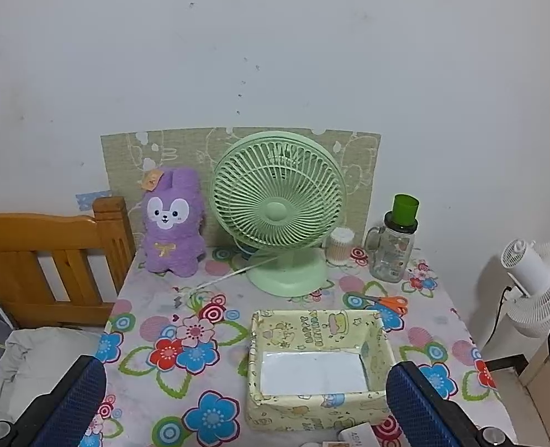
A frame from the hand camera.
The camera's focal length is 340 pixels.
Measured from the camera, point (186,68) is 59.0 cm away.
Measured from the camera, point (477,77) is 62.3 cm away.
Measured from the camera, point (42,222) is 67.4 cm away.
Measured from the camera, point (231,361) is 51.3 cm away.
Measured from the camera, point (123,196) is 71.1 cm away.
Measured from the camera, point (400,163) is 72.8 cm away.
